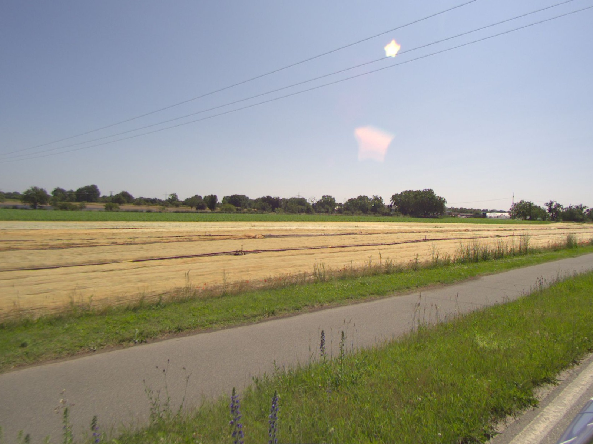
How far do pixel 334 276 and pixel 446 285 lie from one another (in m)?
3.28

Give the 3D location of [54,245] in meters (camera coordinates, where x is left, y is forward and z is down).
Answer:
(16.22, 25.23, 1.52)

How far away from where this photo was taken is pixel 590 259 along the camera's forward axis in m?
17.3

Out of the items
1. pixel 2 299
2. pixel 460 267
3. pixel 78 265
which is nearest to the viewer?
pixel 2 299

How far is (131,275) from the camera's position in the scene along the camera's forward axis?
11.8m

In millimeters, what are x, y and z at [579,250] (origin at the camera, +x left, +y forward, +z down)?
(-16543, 21064, 1615)

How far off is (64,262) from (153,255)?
354 cm

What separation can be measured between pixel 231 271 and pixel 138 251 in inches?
424

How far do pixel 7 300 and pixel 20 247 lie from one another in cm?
1873

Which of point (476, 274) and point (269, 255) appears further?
point (269, 255)

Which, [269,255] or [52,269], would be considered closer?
[52,269]

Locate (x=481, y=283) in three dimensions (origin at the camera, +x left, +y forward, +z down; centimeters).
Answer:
(-546, 1068, 175)

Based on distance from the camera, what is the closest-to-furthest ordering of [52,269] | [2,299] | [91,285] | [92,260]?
[2,299] → [91,285] → [52,269] → [92,260]

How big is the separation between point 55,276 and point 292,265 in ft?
26.1

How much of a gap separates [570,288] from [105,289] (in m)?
10.9

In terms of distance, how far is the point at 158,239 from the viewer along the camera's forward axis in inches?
1166

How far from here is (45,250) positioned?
2106cm

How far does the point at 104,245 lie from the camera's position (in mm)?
23155

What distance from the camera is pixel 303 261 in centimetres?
1552

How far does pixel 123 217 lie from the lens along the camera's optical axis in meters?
77.4

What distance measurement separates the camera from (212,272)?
40.4 ft

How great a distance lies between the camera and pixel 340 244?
25.4m

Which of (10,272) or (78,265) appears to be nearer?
(10,272)
